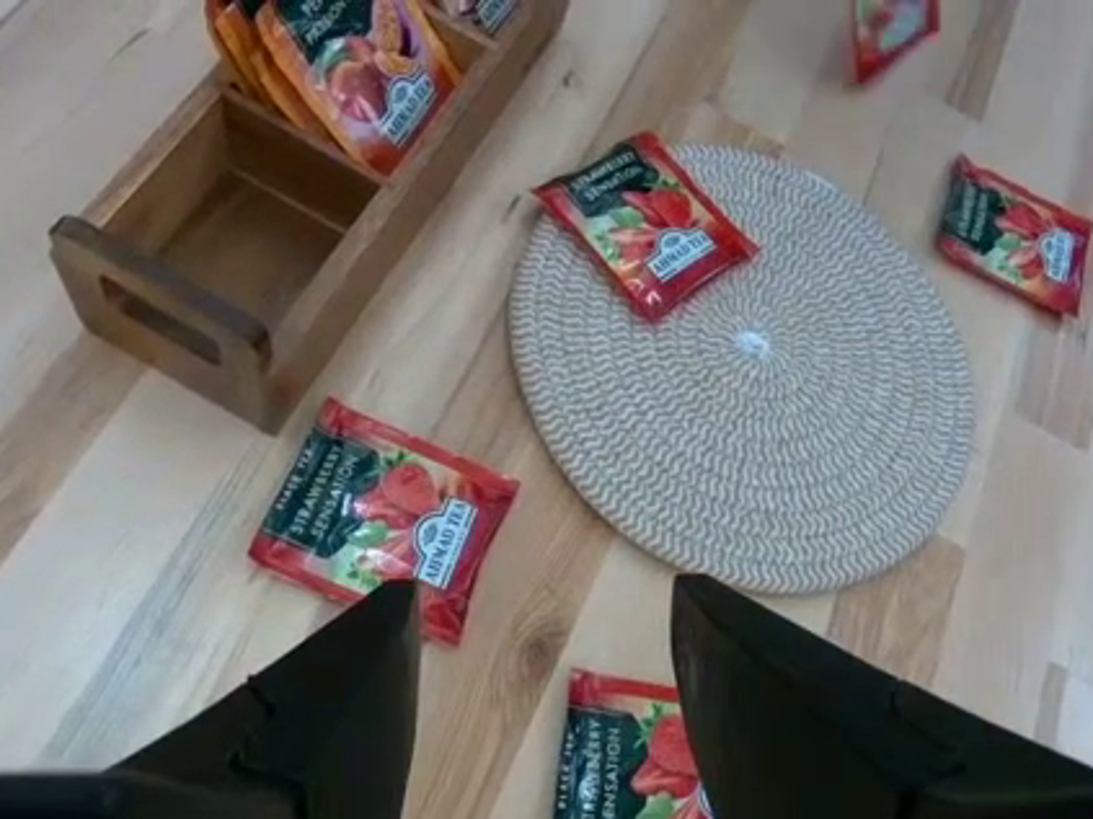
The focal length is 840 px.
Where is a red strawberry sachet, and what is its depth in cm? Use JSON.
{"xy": [386, 512], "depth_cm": 28.8}
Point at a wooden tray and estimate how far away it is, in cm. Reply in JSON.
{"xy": [226, 257], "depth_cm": 30.7}
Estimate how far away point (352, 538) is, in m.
0.283
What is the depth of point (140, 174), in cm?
26.3
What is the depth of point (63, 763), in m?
0.249
